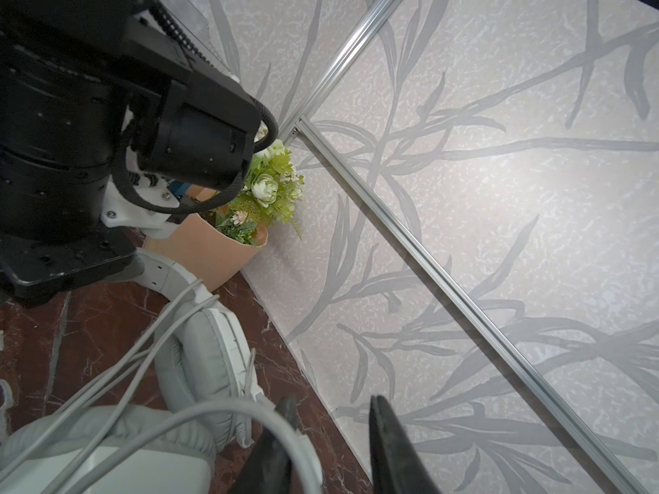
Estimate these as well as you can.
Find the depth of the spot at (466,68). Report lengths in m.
0.611 metres
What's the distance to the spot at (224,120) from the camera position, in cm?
17.5 centimetres
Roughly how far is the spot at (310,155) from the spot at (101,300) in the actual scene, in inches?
21.3 inches
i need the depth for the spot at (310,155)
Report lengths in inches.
29.7 inches
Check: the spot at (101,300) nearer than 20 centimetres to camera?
No
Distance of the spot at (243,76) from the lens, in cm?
60.7 centimetres
